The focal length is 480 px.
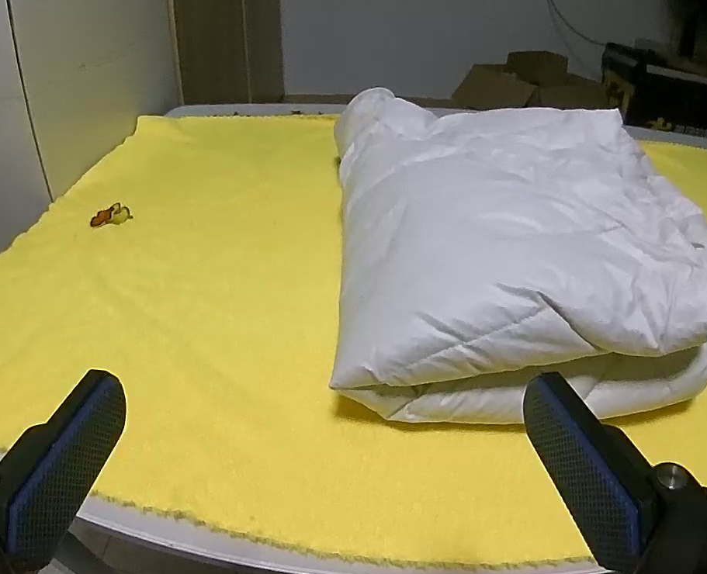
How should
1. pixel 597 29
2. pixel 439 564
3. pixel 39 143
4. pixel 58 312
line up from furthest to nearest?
pixel 597 29, pixel 39 143, pixel 58 312, pixel 439 564

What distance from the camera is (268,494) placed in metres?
0.29

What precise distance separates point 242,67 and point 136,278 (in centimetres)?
136.1

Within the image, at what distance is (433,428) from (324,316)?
0.481ft

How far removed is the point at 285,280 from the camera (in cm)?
46.5

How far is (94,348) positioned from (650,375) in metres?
0.46

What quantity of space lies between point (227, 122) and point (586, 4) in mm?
2030

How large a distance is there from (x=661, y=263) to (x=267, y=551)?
0.31 meters

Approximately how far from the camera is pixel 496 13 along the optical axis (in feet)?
6.46

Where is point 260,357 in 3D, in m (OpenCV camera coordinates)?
(-0.076, 0.058, 0.389)

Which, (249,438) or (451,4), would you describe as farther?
(451,4)

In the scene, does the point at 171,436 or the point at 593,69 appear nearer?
the point at 171,436

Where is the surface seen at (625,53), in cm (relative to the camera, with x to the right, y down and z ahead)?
(124.6, -100.4, 173.4)

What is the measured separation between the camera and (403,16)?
2.04m

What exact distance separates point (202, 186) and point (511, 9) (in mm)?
2019

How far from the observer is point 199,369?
379mm

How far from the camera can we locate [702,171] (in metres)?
0.70

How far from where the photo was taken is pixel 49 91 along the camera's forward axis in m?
0.61

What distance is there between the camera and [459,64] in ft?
7.09

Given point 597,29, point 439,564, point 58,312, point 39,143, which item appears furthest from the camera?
point 597,29

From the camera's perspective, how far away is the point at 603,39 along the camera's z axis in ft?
6.40

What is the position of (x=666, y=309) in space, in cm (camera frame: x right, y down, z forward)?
(19.9, 1.9, 26.1)

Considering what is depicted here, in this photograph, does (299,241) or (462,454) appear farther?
(299,241)
